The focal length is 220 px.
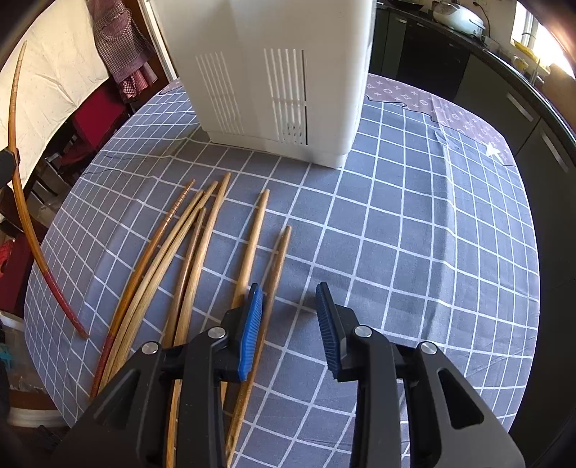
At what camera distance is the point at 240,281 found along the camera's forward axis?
5.23 inches

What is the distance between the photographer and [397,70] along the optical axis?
1.00m

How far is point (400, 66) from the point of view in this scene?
93.7 cm

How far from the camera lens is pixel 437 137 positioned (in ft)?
0.59

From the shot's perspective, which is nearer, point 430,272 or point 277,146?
point 430,272

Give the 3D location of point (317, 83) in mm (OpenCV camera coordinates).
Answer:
(18, -86, 102)

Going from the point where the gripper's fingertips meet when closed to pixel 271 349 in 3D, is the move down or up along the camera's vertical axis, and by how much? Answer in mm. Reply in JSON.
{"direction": "down", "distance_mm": 28}

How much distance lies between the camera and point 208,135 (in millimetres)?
201

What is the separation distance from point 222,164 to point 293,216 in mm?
83

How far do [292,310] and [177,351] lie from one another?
0.236 feet

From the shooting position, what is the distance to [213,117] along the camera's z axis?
0.16m

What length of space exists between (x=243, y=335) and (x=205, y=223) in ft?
0.33

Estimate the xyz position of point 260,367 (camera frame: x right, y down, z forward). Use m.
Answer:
(-0.015, 0.075, 0.112)

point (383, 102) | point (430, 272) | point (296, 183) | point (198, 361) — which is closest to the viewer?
point (198, 361)

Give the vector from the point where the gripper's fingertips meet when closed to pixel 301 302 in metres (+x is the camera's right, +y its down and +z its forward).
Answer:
(0.008, 0.002, -0.002)

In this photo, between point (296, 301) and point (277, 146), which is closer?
point (296, 301)

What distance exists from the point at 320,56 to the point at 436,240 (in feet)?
0.46

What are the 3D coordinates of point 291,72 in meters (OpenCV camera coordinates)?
(0.003, -0.093, 0.100)

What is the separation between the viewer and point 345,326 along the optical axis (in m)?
0.08

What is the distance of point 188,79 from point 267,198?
11.5cm

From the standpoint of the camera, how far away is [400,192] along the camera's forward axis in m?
0.15

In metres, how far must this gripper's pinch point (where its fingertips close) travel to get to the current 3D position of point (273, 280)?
0.01

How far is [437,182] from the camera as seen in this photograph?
6.09 inches

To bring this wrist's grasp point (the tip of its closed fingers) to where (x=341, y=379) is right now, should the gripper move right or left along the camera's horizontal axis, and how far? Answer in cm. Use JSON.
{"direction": "right", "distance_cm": 1.9}

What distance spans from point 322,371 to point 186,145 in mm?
230

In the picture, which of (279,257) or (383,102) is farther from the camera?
(383,102)

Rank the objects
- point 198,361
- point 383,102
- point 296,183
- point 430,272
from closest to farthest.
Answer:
point 198,361
point 430,272
point 296,183
point 383,102
